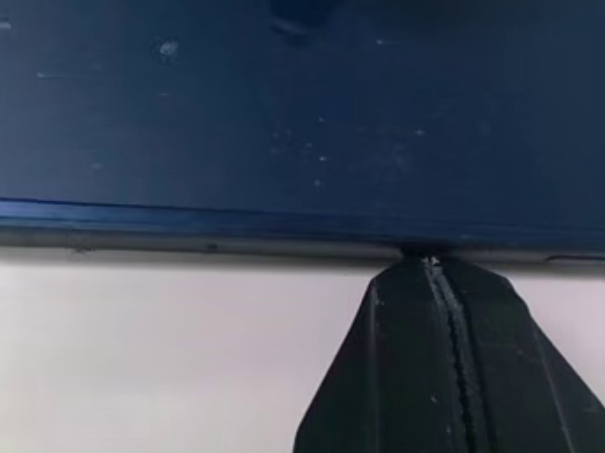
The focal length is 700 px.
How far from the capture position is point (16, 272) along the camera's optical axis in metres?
0.093

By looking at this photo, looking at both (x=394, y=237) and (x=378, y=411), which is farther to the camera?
(x=394, y=237)

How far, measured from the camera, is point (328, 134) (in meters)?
0.094

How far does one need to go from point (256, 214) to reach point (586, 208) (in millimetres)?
49

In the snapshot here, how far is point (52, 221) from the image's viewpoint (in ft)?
0.275

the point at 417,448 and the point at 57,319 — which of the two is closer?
the point at 417,448

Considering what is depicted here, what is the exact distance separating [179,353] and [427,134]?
1.79 inches

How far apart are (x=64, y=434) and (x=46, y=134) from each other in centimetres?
3.7

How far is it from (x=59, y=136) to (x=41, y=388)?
0.104 feet

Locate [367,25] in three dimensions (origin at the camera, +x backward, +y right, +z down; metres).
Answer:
(-0.102, 0.010, -0.030)

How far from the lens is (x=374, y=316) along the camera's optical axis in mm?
74

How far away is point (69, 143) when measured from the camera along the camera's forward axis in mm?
87

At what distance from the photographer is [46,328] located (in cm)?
9.3

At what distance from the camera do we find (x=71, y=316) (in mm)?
93

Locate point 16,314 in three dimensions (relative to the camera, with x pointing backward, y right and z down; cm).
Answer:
(-9.3, -3.7, 1.1)

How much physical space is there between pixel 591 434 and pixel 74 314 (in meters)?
0.065

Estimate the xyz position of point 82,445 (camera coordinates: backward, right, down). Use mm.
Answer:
(-89, -27, 27)

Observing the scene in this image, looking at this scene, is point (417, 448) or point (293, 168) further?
point (293, 168)

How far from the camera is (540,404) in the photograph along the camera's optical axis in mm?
62

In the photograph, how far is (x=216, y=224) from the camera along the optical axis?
8.7 cm

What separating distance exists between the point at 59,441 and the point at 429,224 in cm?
5.4
